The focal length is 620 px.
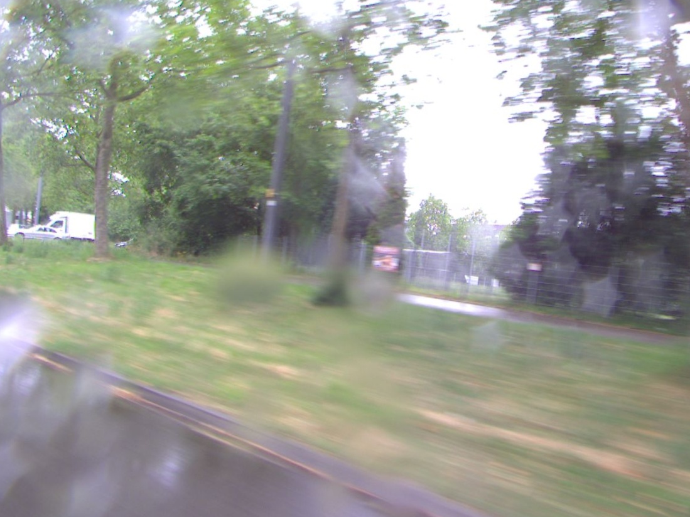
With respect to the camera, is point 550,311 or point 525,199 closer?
point 550,311

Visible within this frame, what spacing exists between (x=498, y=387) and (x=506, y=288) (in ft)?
39.7

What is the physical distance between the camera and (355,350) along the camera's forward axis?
871 centimetres

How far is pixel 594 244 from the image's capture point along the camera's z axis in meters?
16.6

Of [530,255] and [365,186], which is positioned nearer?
[530,255]

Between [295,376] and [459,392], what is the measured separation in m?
1.96

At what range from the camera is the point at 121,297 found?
13734 mm

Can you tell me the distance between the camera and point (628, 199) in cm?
1489

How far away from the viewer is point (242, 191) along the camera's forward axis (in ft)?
89.9

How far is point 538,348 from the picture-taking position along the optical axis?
862cm

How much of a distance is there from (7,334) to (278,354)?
381 cm

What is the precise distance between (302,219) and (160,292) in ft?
38.2

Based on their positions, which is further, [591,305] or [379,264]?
[379,264]

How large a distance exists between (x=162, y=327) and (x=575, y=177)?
38.7 ft

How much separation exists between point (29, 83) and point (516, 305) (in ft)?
65.5

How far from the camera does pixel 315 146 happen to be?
29.8m

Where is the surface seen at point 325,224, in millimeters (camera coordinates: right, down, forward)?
(-689, -1269, 25141)

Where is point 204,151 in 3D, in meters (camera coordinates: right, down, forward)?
(-7.29, -5.45, 35.10)

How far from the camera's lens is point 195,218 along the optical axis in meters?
31.7

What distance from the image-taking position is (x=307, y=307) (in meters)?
12.2

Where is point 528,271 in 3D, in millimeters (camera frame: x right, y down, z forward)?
(5614, 358, 18395)

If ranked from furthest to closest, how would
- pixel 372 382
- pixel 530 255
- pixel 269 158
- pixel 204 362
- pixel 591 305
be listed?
1. pixel 269 158
2. pixel 530 255
3. pixel 591 305
4. pixel 204 362
5. pixel 372 382

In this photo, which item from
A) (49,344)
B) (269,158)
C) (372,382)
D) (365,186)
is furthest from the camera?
(269,158)
